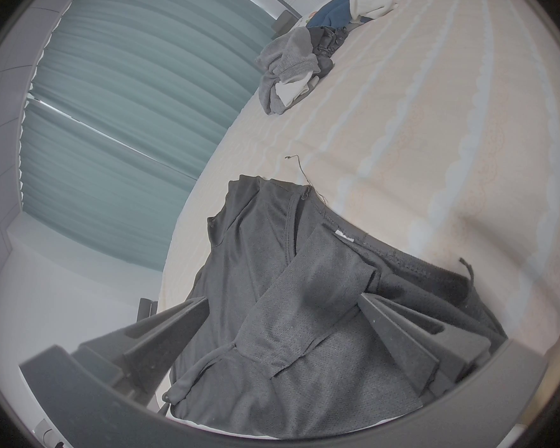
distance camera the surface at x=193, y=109 approx. 1148mm
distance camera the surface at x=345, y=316 approx. 104mm
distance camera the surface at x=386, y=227 approx. 110mm
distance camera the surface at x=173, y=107 approx. 1069mm
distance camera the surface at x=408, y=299 approx. 79mm
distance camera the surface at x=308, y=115 approx. 255mm
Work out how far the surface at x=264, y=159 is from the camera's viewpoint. approx. 315mm
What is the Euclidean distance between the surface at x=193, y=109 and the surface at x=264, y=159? approx. 1408mm
